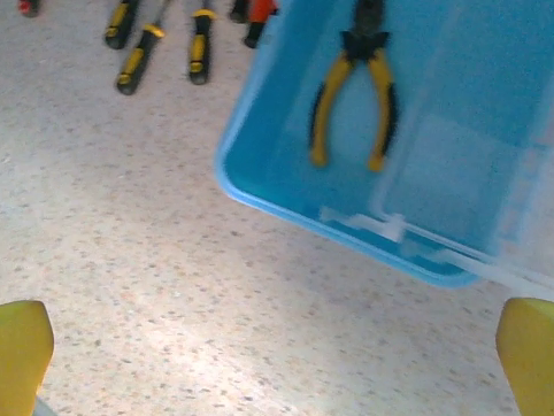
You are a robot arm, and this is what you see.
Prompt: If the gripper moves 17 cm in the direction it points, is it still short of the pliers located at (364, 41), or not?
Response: Yes

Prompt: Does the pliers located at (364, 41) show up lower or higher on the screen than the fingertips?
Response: Higher

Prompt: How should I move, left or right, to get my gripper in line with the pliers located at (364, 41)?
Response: Right

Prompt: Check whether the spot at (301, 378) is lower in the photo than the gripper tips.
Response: Yes

